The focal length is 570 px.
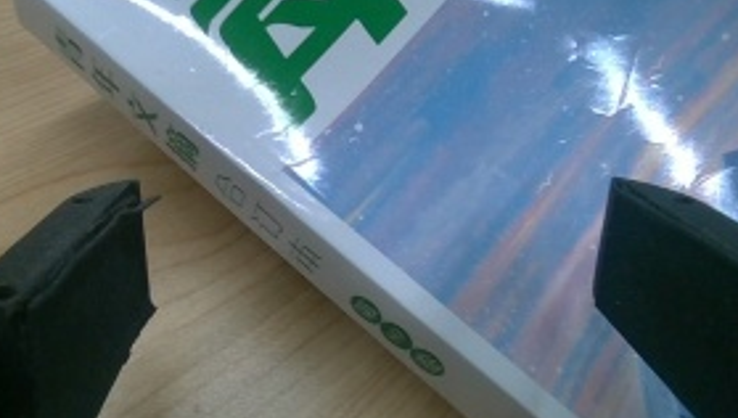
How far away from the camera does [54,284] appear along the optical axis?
6.1cm

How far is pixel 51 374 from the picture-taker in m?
0.061

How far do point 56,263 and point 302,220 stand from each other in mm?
40

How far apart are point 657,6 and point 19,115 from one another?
15.7cm

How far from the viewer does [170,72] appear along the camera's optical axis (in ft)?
0.334

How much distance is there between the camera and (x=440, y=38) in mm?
113

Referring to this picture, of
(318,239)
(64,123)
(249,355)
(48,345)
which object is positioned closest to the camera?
(48,345)

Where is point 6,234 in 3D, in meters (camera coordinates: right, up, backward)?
(-0.085, -0.006, -0.126)

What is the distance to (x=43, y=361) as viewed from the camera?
0.195ft

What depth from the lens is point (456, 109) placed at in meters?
0.109

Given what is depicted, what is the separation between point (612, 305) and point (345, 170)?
4.7 cm

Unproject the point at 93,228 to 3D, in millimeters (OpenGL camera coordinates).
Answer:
(-35, -3, -70)

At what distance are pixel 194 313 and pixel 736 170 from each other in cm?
11.2

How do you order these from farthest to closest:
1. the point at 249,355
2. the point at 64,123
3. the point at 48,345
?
1. the point at 64,123
2. the point at 249,355
3. the point at 48,345

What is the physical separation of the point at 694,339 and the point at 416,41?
6.8 cm

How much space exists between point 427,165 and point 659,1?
65 millimetres

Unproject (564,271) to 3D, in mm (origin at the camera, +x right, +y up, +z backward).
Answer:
(33, -10, -102)

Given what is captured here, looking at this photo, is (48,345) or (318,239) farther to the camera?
(318,239)

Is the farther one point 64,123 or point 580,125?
point 64,123

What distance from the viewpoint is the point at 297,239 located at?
9.8 cm

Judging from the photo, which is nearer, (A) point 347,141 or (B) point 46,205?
(A) point 347,141

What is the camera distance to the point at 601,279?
0.301 feet

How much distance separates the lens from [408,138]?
0.106 metres
